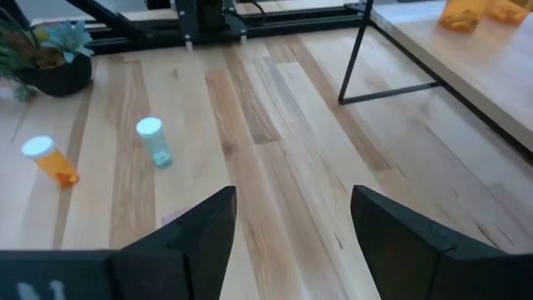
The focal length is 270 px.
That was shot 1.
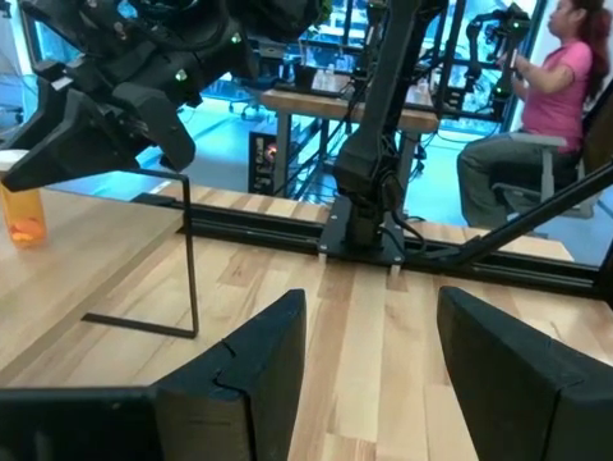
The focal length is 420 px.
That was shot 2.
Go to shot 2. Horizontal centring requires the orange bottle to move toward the right.
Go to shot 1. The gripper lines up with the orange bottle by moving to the left.
